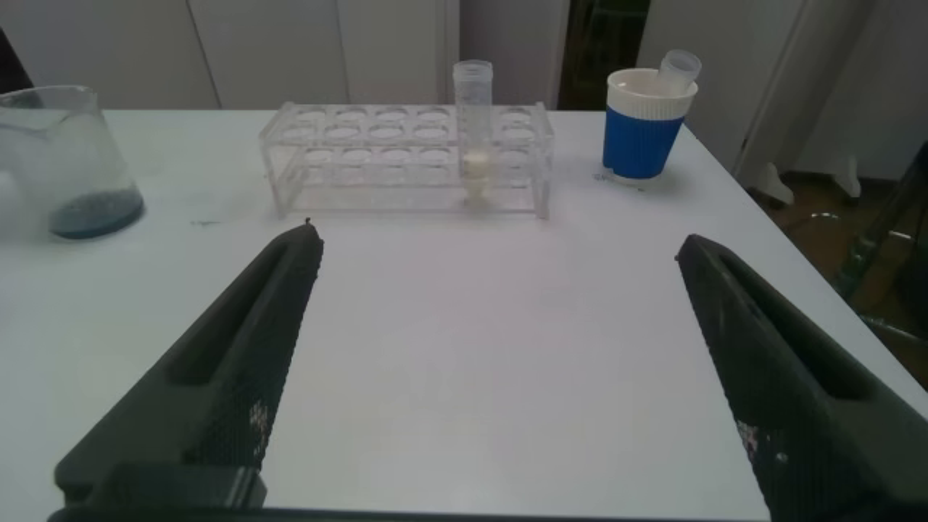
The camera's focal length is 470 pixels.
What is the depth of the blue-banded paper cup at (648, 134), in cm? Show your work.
Real size ~ 10.3 cm
Opposite edges: (646, 179), (653, 69)
Size in the image = sqrt((653 - 646)**2 + (179 - 69)**2) = 110 px
Depth = focal length * real size / size in the image = 470 * 10.3 / 110 = 44.0 cm
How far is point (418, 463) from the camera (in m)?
0.24
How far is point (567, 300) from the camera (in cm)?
33.4
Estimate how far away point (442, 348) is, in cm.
30.1
